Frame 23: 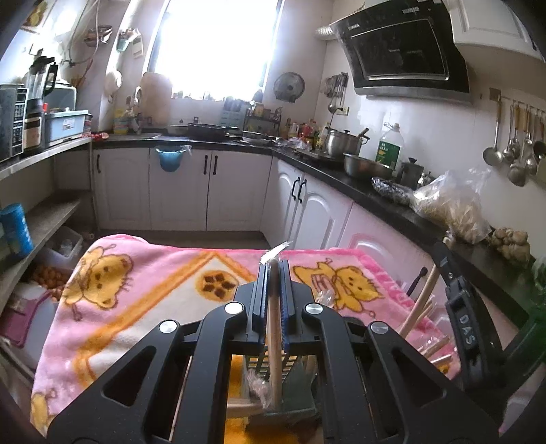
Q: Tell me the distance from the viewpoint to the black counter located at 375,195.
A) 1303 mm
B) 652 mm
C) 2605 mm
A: B
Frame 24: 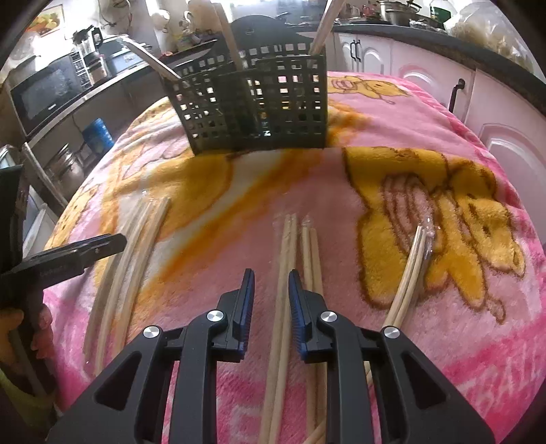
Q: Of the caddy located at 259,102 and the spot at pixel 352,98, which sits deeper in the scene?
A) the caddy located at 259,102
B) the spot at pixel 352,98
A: B
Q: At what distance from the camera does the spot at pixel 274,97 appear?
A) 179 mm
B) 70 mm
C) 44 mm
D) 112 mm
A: A
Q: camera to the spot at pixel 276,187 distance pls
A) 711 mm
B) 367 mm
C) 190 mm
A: C
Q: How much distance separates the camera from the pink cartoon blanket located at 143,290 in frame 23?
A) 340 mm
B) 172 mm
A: A
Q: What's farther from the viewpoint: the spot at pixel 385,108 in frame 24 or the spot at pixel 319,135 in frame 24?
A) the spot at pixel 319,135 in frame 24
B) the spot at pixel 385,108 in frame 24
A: B
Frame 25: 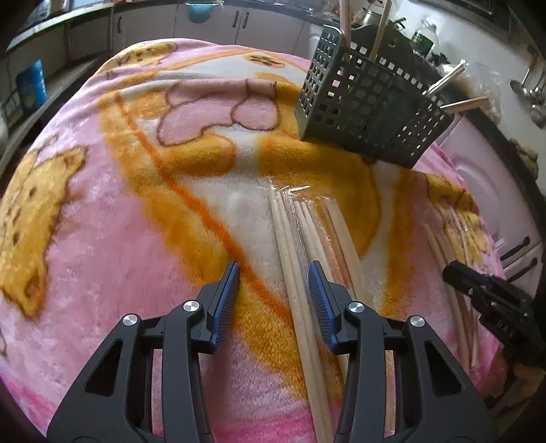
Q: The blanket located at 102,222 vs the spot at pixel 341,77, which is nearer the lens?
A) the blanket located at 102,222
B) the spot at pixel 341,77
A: A
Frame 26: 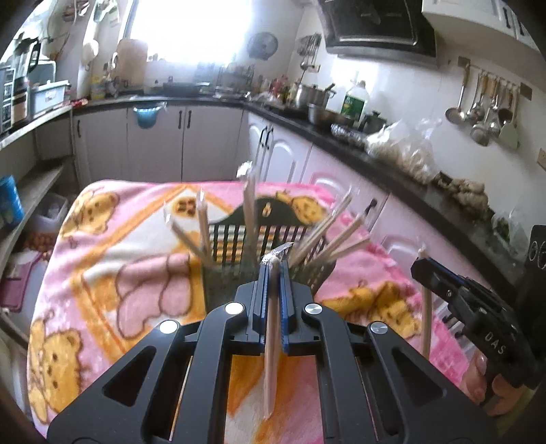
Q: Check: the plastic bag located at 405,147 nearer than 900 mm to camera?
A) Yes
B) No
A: A
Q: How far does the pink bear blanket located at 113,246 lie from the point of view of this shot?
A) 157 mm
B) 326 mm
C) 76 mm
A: B
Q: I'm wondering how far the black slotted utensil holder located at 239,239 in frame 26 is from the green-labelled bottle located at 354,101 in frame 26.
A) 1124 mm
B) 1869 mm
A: A
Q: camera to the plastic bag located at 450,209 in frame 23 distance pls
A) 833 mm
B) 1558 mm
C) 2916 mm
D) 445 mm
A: D
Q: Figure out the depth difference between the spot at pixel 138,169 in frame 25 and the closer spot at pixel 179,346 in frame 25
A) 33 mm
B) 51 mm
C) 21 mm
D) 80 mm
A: D
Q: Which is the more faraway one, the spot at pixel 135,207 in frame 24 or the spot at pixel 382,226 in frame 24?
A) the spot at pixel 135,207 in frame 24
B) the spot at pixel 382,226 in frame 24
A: A
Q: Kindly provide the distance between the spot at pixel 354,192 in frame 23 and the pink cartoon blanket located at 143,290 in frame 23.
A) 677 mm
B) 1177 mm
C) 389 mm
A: A
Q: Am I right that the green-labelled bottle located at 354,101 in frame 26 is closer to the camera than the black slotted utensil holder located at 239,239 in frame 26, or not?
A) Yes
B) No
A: B
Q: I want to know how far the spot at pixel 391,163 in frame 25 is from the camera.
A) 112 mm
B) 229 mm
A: B
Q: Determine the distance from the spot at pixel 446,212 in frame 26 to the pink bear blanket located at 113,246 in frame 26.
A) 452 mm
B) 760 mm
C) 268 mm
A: B
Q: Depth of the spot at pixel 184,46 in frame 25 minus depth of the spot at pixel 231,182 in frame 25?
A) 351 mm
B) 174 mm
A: B
